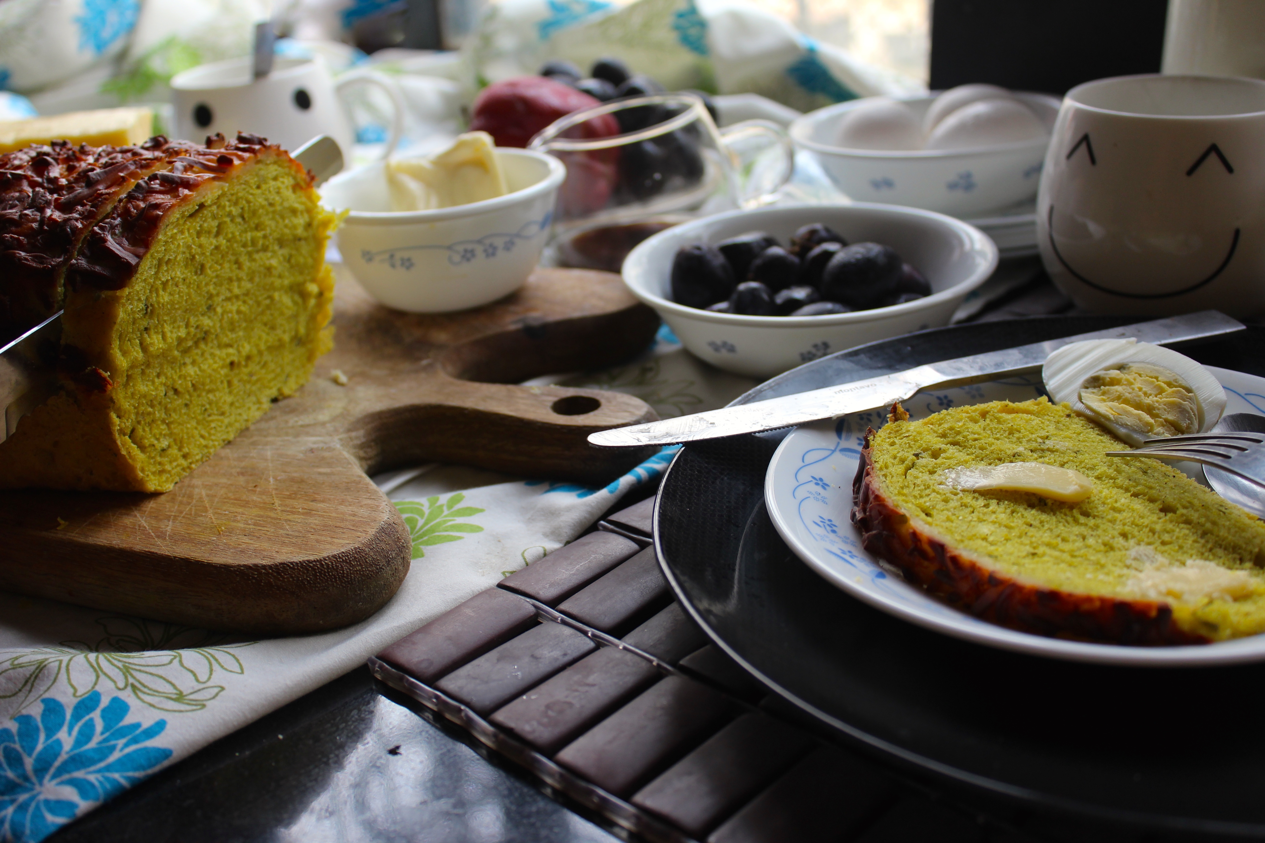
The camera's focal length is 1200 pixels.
How much length does the bowl of dark olives at (805,279) have, in cm? Digits only.
13.6
The bread knife at (897,387) is bigger or the mug with eyes and smile at (275,103) is bigger?
bread knife
Find the depth of the mug with eyes and smile at (275,103). (in cm) Digits only.
58.4
What depth would a depth sensor at the camera report for the bowl of dark olives at (805,279), in cm? Digits only.
45.6
